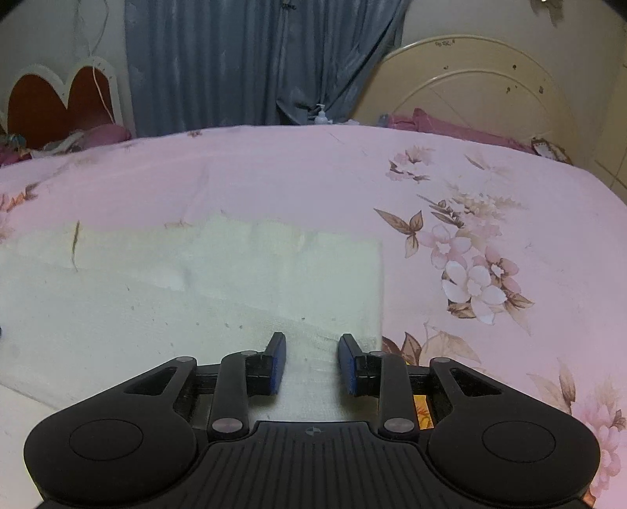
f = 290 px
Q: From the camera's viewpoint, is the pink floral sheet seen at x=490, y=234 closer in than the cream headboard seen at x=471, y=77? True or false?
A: true
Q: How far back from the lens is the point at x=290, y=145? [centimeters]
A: about 35.2 cm
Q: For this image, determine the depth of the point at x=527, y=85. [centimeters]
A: about 113.4 cm
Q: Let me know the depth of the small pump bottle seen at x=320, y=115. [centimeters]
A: about 122.3 cm
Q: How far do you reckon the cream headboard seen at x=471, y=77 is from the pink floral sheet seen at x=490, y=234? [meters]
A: about 1.511 m
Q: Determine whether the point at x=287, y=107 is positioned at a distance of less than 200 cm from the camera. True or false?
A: true
